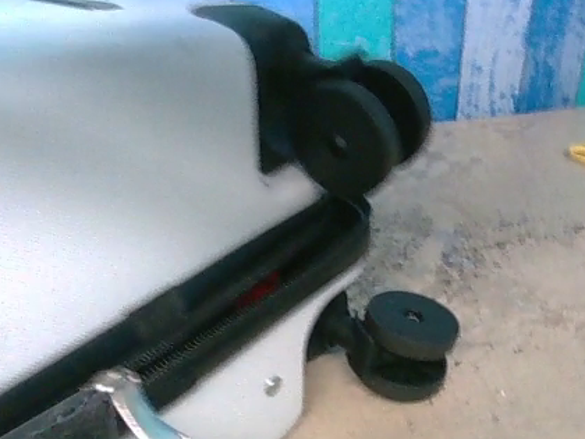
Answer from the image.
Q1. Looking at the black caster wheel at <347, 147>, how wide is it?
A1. Around 5.1 cm

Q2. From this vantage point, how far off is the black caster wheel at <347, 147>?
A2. Around 25.0 cm

